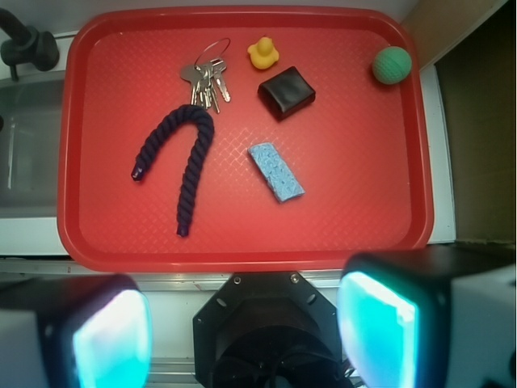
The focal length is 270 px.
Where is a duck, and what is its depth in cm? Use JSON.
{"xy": [263, 54], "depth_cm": 29.2}
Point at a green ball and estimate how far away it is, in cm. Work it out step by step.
Position in the image: (391, 65)
Endpoints: (372, 65), (411, 65)
Size in pixels = 411 - 372 = 39 px
Real size ≈ 4.2 cm
Depth = focal length * real size / size in pixels = 270 * 4.2 / 39 = 29.1 cm
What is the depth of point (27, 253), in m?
0.287
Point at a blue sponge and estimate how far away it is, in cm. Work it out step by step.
Position in the image: (276, 170)
Endpoints: (257, 144), (293, 198)
Size in pixels = sqrt((293 - 257)^2 + (198 - 144)^2) = 65 px
Real size ≈ 6.7 cm
Depth = focal length * real size / size in pixels = 270 * 6.7 / 65 = 27.8 cm
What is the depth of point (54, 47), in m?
0.304
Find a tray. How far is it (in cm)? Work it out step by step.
Position in the image: (90, 161)
Endpoints: (60, 141), (426, 136)
Size in pixels = sqrt((426 - 60)^2 + (141 - 136)^2) = 366 px
Real size ≈ 41.2 cm
Depth = focal length * real size / size in pixels = 270 * 41.2 / 366 = 30.4 cm
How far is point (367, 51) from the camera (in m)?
0.315
